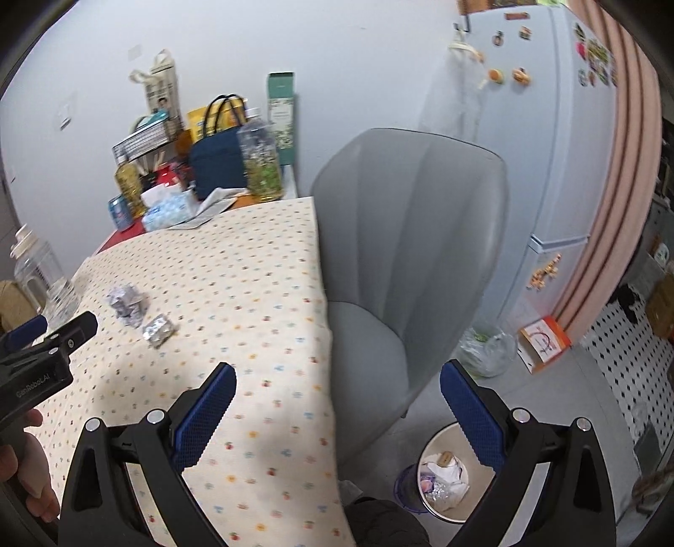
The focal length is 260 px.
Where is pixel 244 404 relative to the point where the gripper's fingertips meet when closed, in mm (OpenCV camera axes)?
(-89, 74, 89)

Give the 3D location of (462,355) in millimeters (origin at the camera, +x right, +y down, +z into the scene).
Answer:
(483, 255, 886)

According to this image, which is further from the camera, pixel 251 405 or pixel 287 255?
pixel 287 255

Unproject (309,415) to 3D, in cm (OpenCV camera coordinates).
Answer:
(-2.4, 11.4, 21.2)

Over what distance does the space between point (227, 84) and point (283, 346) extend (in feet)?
3.15

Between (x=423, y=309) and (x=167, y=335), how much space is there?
452mm

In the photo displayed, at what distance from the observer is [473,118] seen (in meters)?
0.71

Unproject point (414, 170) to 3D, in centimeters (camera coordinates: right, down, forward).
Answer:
(16.4, -25.0, 48.7)

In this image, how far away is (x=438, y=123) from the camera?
82.6 centimetres

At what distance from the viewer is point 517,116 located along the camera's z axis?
0.55 metres

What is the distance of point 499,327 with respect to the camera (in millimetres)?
797

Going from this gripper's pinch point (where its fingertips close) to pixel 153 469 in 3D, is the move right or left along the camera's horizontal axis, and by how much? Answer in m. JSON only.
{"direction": "left", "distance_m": 0.048}

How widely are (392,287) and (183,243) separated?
0.48 metres

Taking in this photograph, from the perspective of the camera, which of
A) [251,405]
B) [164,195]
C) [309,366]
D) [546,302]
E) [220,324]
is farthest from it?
[546,302]

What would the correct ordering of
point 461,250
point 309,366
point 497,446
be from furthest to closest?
1. point 461,250
2. point 309,366
3. point 497,446

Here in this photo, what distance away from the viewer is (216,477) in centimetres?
16.2

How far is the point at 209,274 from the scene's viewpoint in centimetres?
37.7

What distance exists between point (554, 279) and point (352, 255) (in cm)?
89.6

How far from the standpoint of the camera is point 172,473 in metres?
0.04

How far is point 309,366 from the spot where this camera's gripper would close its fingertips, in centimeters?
13.3

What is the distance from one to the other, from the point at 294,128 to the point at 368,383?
89.5 cm

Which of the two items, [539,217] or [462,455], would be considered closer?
[462,455]

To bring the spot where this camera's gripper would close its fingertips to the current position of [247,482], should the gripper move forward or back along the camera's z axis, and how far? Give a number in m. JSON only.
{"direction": "forward", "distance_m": 0.032}

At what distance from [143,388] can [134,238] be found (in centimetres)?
47.5

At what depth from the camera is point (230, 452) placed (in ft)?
0.59

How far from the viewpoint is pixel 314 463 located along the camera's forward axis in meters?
0.18
